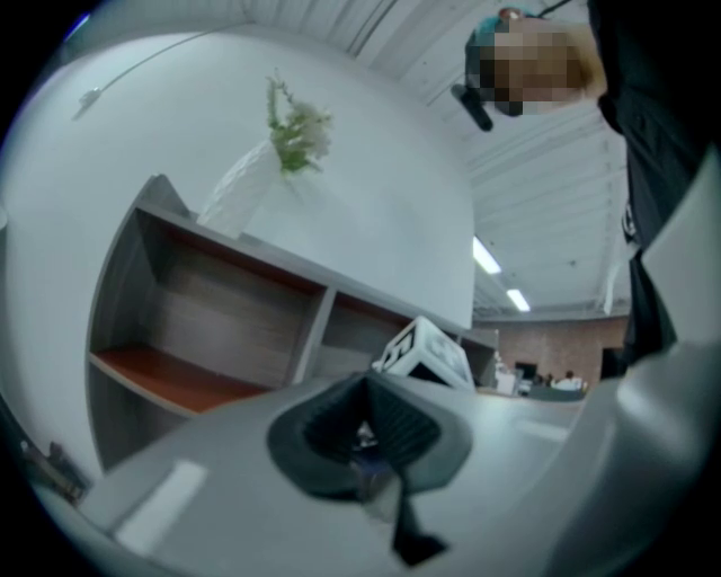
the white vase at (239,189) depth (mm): 187
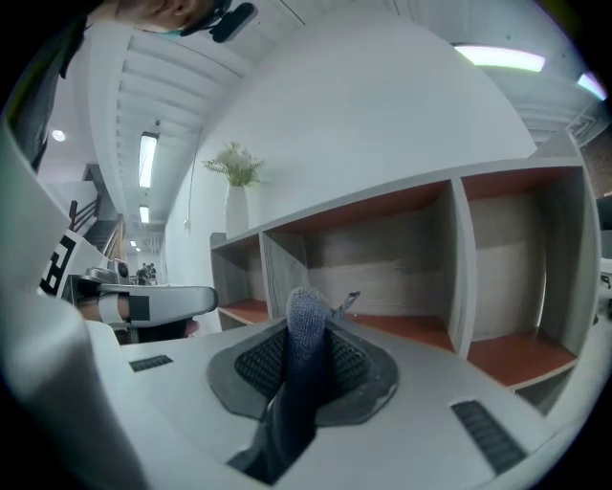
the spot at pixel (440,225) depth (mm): 188
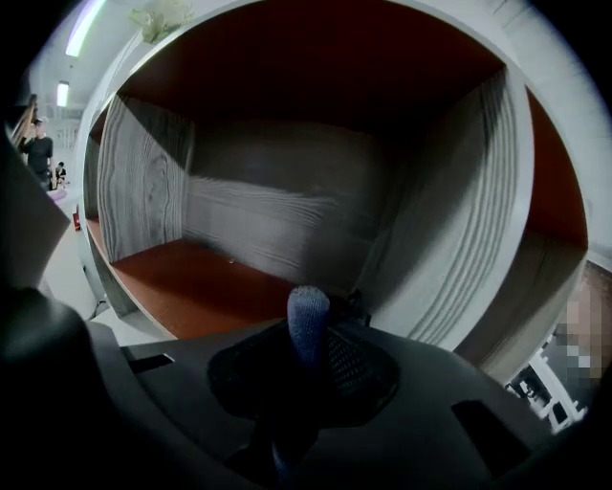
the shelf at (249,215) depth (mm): 185
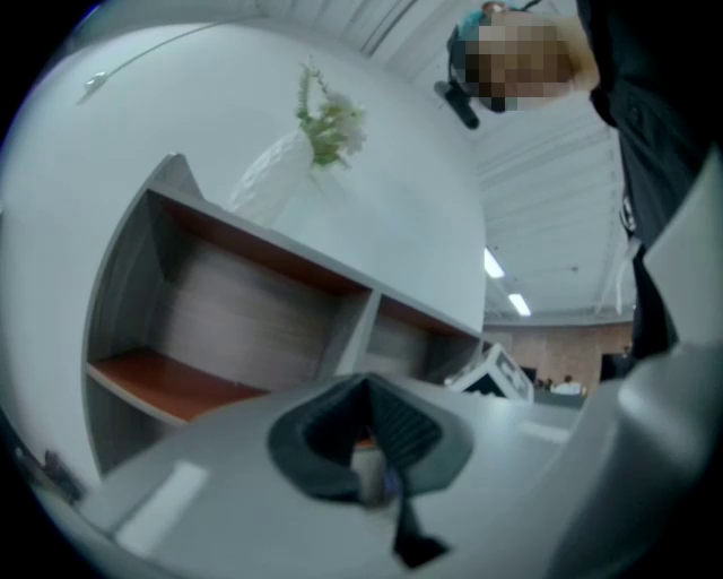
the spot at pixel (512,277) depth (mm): 2621
